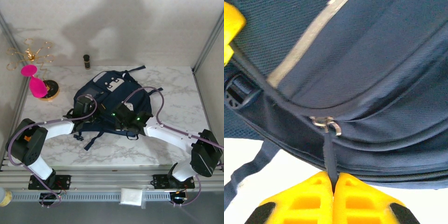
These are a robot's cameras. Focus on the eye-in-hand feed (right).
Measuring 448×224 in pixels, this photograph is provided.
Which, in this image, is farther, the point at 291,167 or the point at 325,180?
the point at 291,167

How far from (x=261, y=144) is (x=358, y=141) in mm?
143

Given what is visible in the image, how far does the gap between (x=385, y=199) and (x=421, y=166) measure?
0.300ft

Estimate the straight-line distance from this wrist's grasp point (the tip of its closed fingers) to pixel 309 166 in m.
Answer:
0.132

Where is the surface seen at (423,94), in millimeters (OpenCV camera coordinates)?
(58, -12, 123)

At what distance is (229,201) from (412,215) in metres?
0.255

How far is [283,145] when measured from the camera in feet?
0.606

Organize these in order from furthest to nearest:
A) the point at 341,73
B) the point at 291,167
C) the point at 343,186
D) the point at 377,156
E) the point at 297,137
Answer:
the point at 291,167
the point at 297,137
the point at 377,156
the point at 341,73
the point at 343,186

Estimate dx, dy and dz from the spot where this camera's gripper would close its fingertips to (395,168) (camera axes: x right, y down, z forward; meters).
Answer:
(0.048, 0.008, 0.053)

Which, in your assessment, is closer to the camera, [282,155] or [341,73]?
[341,73]

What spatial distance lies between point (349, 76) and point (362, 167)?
0.254 feet

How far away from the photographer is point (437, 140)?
0.136 m

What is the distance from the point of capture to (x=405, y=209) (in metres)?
0.061

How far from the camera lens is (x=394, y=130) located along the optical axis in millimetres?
131

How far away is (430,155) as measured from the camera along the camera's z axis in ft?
0.450

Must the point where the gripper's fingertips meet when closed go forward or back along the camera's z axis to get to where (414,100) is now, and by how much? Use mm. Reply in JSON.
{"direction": "forward", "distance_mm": 31}

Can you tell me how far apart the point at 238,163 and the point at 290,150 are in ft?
0.340

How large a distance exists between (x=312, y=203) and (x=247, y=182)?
0.660 feet

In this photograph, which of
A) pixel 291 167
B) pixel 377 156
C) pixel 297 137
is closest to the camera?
pixel 377 156

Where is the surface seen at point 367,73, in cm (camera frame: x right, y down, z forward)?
(2.0, -2.4, 11.4)

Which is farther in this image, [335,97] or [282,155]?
[282,155]

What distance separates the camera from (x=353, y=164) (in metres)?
0.152

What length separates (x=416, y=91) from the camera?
0.400 feet

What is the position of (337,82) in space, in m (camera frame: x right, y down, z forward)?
(0.001, -0.019, 0.120)

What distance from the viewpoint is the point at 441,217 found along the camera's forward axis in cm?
18.7

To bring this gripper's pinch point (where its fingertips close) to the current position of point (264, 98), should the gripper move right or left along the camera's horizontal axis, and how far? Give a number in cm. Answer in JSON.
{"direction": "left", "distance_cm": 7.1}

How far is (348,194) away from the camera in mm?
70
